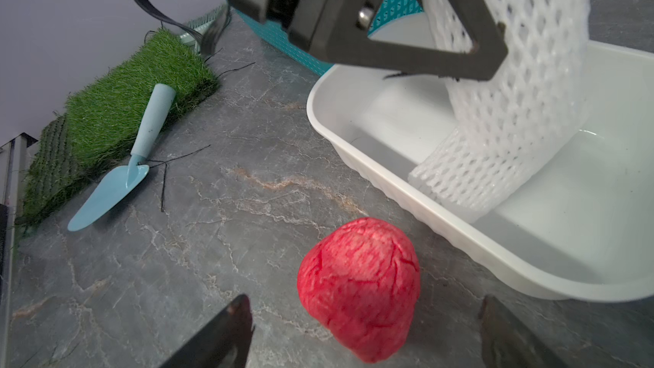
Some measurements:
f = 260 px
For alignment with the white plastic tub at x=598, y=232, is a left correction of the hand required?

Nope

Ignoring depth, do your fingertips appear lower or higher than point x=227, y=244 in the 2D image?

Lower

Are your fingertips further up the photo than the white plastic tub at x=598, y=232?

Nope

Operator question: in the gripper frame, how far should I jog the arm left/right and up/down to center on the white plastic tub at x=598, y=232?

Right by 6.0 inches and down by 0.9 inches

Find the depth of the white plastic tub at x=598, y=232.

6.6 inches

